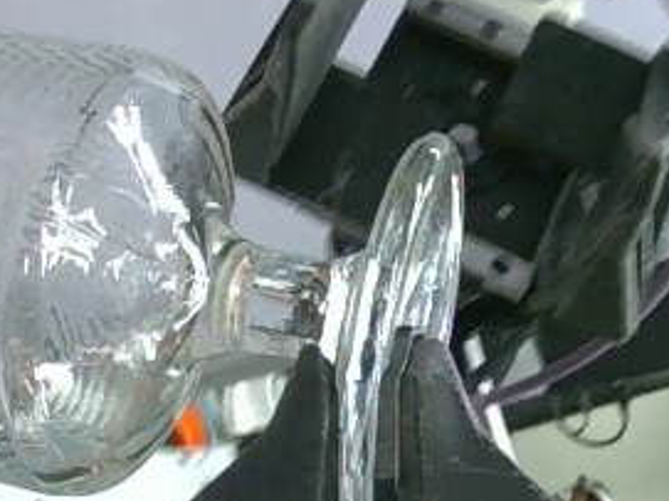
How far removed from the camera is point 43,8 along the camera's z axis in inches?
28.13

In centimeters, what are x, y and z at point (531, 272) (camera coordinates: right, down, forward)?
(6.0, 0.7, 32.1)

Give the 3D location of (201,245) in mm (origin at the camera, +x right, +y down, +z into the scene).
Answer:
(-19, -1, 158)

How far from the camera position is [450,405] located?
115 millimetres

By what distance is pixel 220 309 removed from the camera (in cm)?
15.7

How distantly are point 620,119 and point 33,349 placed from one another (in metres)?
0.237

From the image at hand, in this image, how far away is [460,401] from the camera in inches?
4.62

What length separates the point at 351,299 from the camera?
0.488 ft

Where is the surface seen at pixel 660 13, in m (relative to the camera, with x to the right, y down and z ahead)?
(0.233, -0.169, 0.747)

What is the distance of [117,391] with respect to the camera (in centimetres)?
15.0

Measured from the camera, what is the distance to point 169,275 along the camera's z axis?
0.501 feet

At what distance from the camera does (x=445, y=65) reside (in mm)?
352

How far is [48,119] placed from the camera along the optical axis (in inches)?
5.70
